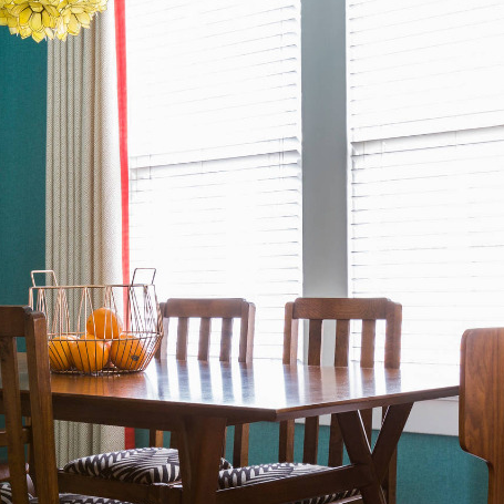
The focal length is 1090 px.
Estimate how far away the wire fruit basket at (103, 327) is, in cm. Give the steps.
Opposite edges: (28, 304), (158, 304)
Physical span ≈ 31.9 cm
Apparent span = 158 − 28 = 130 px
Depth = focal length × physical span ÷ apparent span = 1090 × 31.9 ÷ 130 = 267.5 cm
